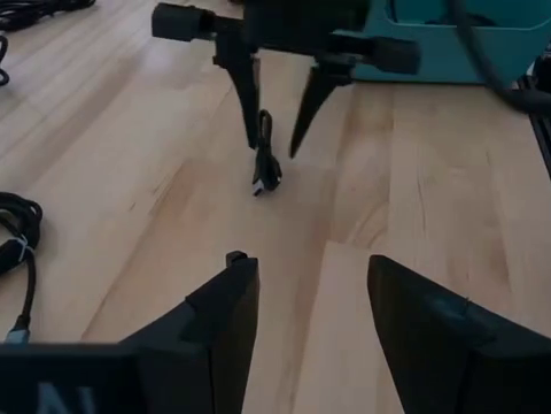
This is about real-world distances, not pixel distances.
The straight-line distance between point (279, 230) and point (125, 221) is 0.13 m.
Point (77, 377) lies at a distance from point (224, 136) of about 0.36 m.
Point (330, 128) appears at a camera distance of 0.40 m.
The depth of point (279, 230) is 0.30 m.
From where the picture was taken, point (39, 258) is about 0.28 m away.
